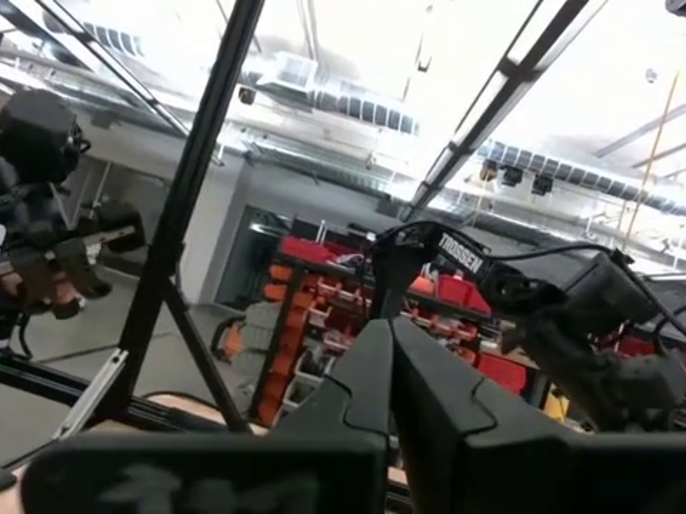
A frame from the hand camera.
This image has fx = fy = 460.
range to the spot at (x=359, y=324): 2.27 m
farther from lens, the spot at (x=317, y=74) or the spot at (x=152, y=287): The spot at (x=317, y=74)
the spot at (x=133, y=127) depth estimate: 4.99 m
straight-line distance the spot at (x=103, y=124) to the spot at (x=359, y=324): 4.18 m
the spot at (x=439, y=74) distance to camera: 3.61 m
